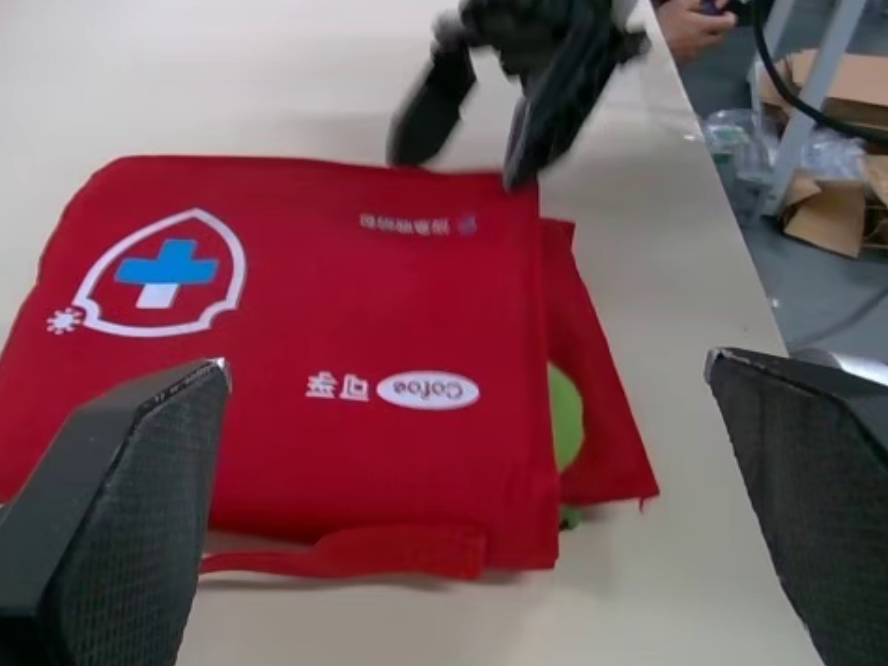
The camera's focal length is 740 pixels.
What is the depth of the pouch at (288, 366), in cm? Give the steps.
Actual span ≈ 20.2 cm
Opposite edges: (2, 351), (621, 385)
Span in pixels = √((621 − 2)² + (385 − 351)²) = 620 px
Distance = focal length × actual span ÷ span in pixels = 740 × 20.2 ÷ 620 = 24.1 cm
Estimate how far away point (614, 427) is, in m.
0.238
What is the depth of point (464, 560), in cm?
20.2
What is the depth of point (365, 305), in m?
0.237
